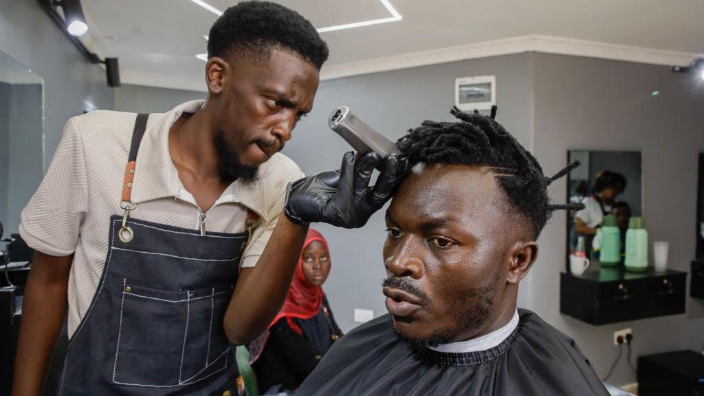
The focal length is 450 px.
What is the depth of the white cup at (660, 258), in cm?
341.8
